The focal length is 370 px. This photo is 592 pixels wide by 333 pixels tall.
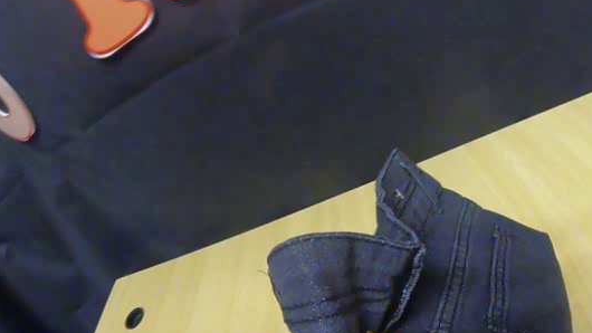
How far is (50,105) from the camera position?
469 mm

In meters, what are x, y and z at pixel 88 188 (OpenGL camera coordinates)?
(-0.391, -0.039, -0.591)

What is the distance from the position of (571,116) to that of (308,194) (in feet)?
1.416

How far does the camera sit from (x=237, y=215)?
59.7 cm

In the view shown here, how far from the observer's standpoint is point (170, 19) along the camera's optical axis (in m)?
0.375

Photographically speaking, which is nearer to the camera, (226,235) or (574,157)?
(574,157)

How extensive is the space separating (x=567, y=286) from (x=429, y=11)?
0.359 meters

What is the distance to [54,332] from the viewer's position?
0.790m

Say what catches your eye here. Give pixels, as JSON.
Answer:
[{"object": "waist", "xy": [448, 288]}]

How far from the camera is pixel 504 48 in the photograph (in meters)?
0.375

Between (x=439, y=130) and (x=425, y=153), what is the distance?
0.156ft

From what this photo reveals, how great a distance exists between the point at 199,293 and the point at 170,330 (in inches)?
3.45

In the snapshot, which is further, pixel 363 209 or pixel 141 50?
pixel 363 209

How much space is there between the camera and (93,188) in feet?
1.934

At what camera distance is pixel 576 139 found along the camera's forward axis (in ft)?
1.228

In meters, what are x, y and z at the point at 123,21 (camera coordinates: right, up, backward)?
(-0.219, 0.204, -0.376)

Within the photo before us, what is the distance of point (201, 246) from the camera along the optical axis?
671mm

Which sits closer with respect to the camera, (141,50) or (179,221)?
(141,50)
